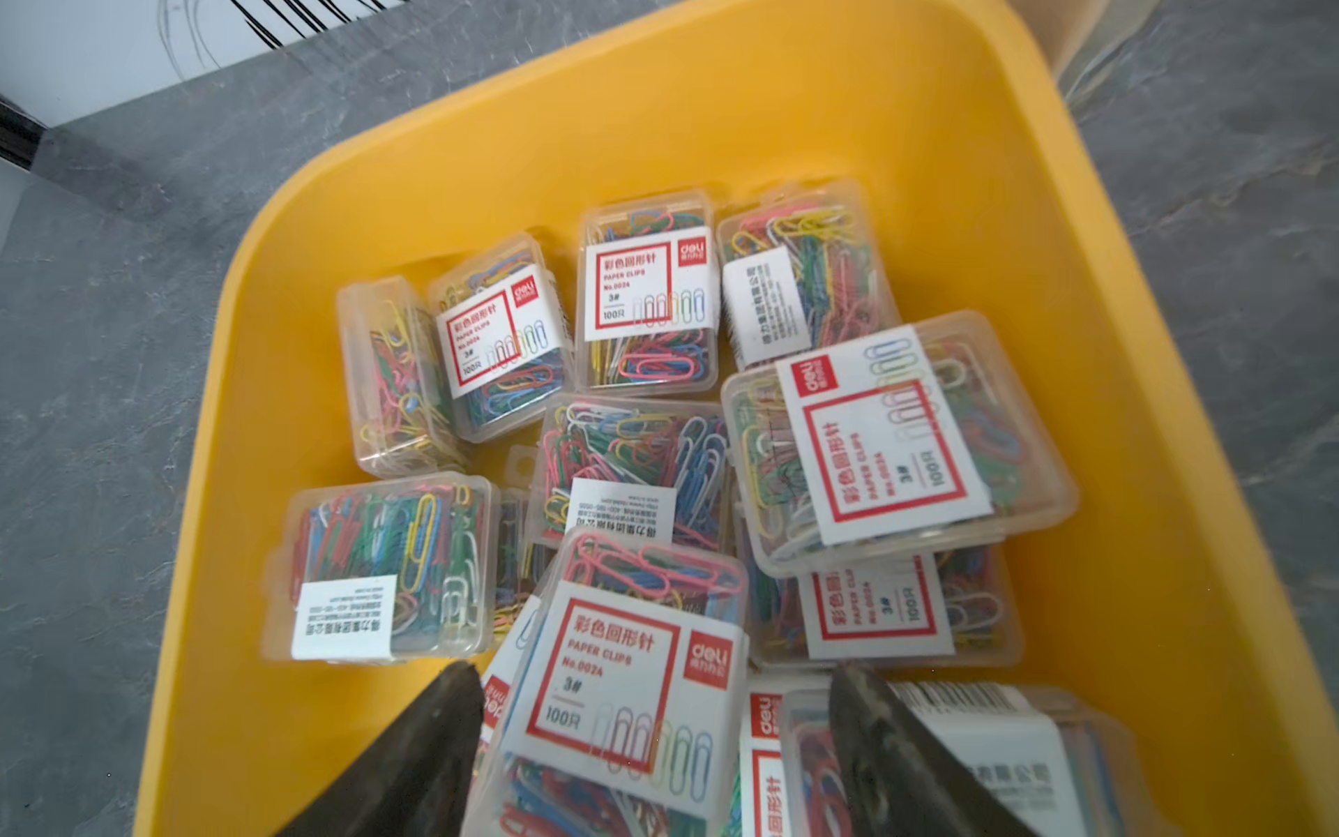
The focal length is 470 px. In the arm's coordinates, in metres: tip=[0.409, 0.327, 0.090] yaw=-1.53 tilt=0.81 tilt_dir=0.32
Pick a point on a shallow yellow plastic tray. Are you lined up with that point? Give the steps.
Shallow yellow plastic tray: pixel (732, 97)
Going straight down, the gripper lands at: (673, 672)
Gap right in the picture: about 0.020 m
Gap up in the picture: about 0.159 m
Picture right, in the arm's axes = (cos(yaw), sin(yaw)) = (cos(-1.53), sin(-1.53)) = (0.041, -0.999)
Picture up, in the arm's axes = (-sin(yaw), cos(yaw)) = (0.999, 0.041)
Move = gap right * picture right + gap up * picture up = 0.020 * (0.041, -0.999) + 0.159 * (0.999, 0.041) = (0.160, -0.013) m
Goal = tip + move = (0.409, 0.327) + (0.160, -0.013) = (0.569, 0.314) m
Distance to move = sqrt(0.160^2 + (-0.013)^2) = 0.161 m
Lined up (within 0.02 m)? 0.161 >= 0.02, so no
